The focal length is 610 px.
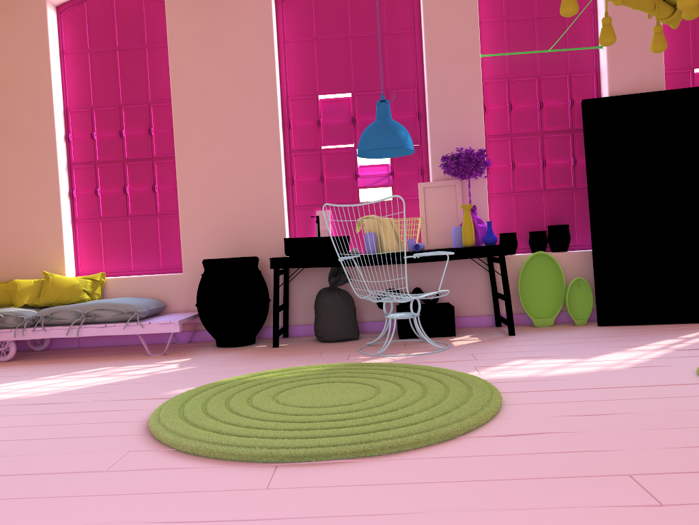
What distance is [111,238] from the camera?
6471mm

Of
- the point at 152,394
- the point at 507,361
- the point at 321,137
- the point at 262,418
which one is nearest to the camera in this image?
the point at 262,418

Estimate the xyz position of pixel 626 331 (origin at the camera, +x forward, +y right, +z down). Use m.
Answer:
(5.31, 2.43, 0.54)

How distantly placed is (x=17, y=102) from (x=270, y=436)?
5.32 meters

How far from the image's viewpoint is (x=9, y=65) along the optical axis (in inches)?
245

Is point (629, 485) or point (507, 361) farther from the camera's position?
point (507, 361)

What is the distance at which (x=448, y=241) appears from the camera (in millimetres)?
5961

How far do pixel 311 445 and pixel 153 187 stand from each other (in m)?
4.63

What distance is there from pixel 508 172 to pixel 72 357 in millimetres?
4646

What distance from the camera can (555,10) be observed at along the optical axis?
6175 mm

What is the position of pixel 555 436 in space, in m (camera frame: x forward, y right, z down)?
(2.60, 0.88, 0.72)

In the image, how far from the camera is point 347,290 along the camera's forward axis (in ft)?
20.2

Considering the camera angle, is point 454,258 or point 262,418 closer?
point 262,418

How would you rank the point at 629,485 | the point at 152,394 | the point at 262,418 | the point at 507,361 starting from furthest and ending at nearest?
1. the point at 507,361
2. the point at 152,394
3. the point at 262,418
4. the point at 629,485

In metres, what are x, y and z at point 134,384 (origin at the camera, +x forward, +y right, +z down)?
(4.22, -1.50, 0.80)

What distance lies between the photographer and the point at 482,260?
18.0ft

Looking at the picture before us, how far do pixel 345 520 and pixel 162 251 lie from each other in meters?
5.05

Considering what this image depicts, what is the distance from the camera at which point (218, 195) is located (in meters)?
6.18

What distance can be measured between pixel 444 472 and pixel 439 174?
4.21m

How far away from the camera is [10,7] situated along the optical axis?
621 cm

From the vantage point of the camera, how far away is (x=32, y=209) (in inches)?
247

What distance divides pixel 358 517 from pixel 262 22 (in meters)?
5.38

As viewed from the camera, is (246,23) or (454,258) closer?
(454,258)
